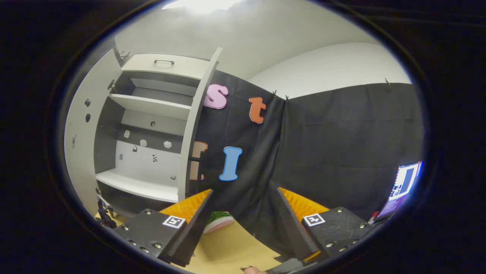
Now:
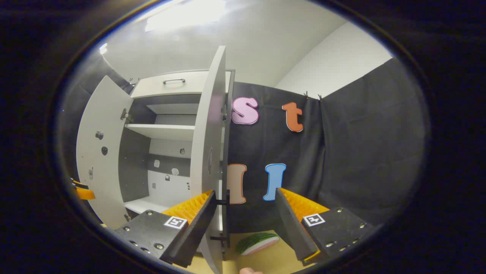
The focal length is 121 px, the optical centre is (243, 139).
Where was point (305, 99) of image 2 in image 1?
[272, 97]
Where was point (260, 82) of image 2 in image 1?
[236, 72]
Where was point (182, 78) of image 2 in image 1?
[172, 60]
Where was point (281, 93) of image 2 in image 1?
[252, 87]
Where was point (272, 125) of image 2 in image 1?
[236, 113]
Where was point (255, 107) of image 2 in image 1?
[225, 95]
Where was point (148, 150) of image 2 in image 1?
[120, 119]
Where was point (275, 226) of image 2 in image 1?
[230, 207]
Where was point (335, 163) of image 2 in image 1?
[286, 155]
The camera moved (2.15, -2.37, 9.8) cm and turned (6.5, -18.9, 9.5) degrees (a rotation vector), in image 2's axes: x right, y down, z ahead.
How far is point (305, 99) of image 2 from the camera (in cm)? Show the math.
Match in image 1: (272, 97)
Lens distortion: too large to triangulate
Depth ≈ 92.4 cm
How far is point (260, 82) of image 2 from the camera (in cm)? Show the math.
Match in image 1: (236, 72)
Lens distortion: too large to triangulate
Depth ≈ 208.5 cm
